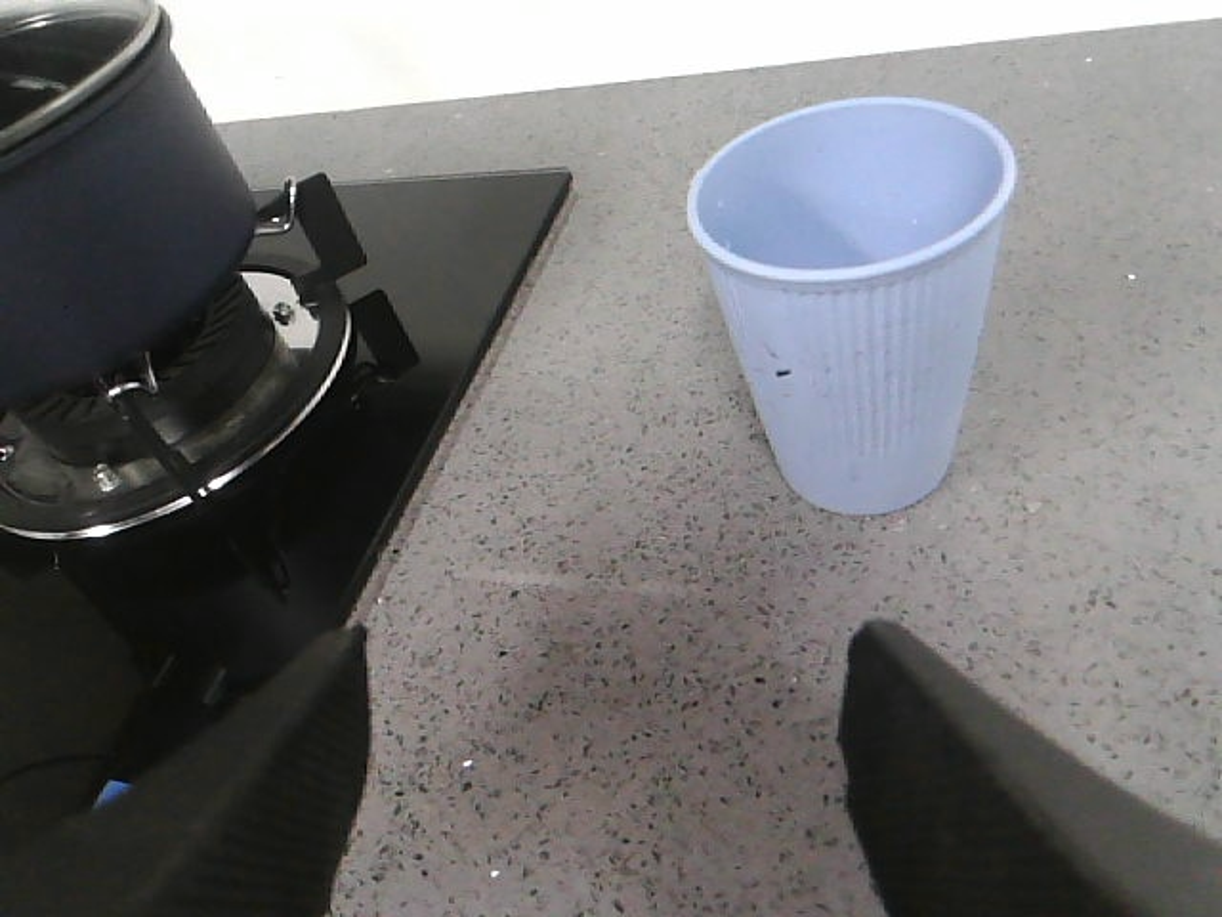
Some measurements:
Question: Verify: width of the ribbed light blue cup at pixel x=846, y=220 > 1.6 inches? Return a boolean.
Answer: True

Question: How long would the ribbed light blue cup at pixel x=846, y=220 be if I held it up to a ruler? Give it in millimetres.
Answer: I make the ribbed light blue cup at pixel x=846, y=220 about 118 millimetres.

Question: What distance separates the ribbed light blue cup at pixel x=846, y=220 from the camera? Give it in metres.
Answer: Roughly 0.30 metres from the viewpoint.

